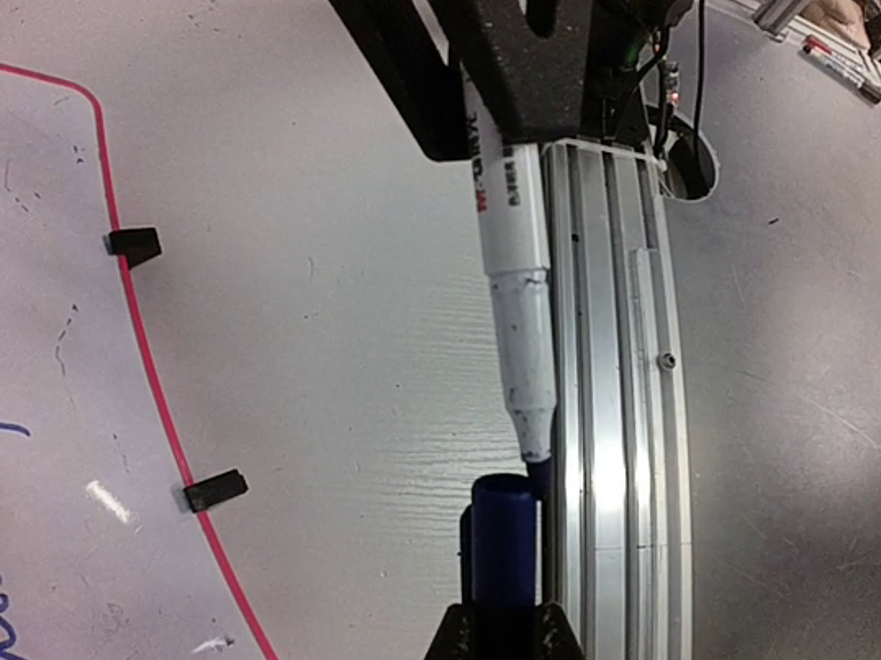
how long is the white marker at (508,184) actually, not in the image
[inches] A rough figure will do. roughly 2 inches
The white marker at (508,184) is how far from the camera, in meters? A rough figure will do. roughly 0.08 meters
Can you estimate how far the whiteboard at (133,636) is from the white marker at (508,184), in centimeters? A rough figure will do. roughly 24 centimeters
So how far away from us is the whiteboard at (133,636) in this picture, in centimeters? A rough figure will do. roughly 17 centimeters
